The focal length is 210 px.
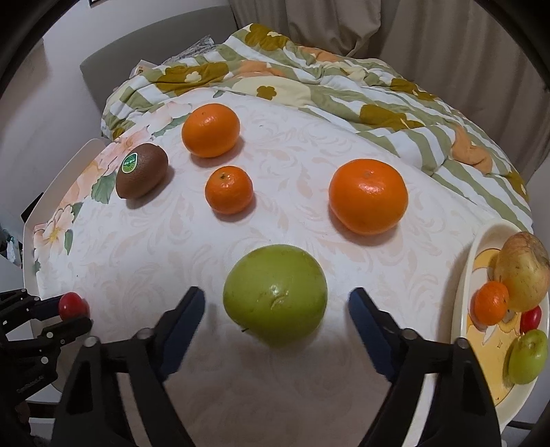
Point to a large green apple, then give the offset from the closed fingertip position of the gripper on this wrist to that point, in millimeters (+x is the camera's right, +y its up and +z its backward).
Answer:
(275, 296), offset (-1, 10, 40)

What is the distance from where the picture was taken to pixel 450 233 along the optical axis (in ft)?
0.480

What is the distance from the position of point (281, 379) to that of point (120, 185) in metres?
0.208

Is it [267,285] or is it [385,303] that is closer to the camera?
[267,285]

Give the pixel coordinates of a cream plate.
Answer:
(463,285)

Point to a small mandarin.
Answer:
(229, 189)

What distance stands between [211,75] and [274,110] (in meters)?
0.748

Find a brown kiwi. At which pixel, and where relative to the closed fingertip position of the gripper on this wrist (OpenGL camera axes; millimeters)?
(142, 176), offset (-122, 90, -30)

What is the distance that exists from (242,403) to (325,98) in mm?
702

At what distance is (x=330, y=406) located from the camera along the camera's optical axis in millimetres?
98

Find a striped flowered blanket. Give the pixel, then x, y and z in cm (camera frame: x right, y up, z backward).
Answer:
(309,79), at (12.9, 59.5, -64.0)

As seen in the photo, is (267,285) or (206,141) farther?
(206,141)

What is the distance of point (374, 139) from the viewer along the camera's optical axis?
14.64 inches

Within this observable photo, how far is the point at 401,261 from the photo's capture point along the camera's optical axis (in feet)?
0.458

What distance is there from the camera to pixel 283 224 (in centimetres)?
16.0

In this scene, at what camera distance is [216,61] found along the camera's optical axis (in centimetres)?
72.0

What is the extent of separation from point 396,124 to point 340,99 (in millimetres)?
196

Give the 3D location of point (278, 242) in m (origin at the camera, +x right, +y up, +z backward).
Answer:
(0.003, -0.005, -0.153)

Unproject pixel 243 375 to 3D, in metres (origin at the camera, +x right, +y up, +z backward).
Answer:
(-0.020, -0.088, -0.111)

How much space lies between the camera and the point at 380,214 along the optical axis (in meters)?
0.123

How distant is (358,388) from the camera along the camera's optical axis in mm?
102
